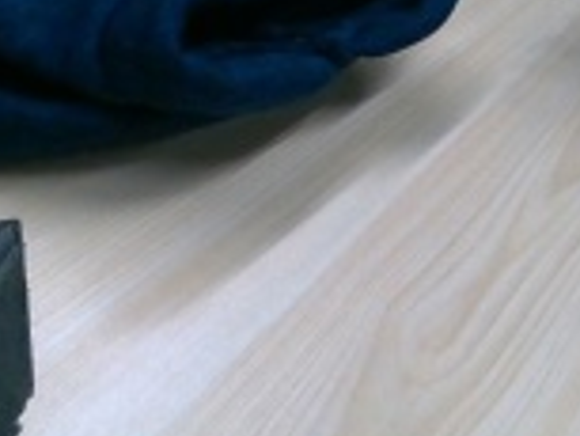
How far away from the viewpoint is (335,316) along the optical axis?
0.723 ft

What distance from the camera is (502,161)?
0.301m

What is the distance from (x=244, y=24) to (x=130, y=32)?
50mm

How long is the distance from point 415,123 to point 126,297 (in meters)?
0.143

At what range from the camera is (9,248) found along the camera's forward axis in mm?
87

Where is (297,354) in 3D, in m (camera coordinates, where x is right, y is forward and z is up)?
(0.002, 0.207, -0.034)

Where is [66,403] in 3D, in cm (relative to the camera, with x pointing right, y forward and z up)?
(-5.0, 17.9, -4.1)

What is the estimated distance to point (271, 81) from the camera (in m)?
0.224

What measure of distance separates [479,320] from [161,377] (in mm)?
94

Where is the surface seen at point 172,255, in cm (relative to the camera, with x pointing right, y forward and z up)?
(-3.2, 22.2, -1.0)

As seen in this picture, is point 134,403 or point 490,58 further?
point 490,58

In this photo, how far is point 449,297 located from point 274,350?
59mm

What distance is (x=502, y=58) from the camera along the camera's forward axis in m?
0.368

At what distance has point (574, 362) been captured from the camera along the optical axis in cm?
22.9

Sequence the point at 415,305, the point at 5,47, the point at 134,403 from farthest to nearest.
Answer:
the point at 415,305 > the point at 5,47 > the point at 134,403

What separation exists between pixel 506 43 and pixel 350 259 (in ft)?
0.610

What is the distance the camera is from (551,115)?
33.7 centimetres

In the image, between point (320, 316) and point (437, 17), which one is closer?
point (320, 316)

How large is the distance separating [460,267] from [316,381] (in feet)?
0.227

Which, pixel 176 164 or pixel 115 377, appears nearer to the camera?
pixel 115 377

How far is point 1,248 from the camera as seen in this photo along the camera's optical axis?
8.6 centimetres

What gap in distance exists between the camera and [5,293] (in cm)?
8.4

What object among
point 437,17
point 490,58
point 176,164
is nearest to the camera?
point 176,164
